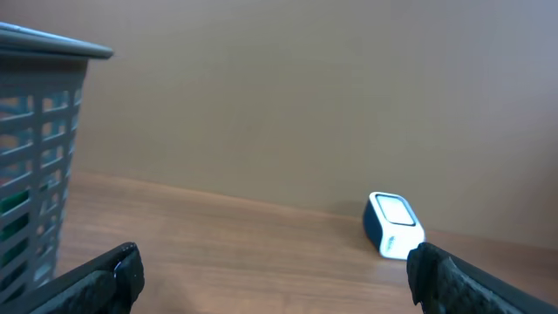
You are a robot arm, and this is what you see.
Across and up/down, how far is the basket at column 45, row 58 from where the TCP is pointing in meters?
Left by 0.149 m and up by 0.051 m.

remaining fingertip advance to the basket in meters?
0.118 m.

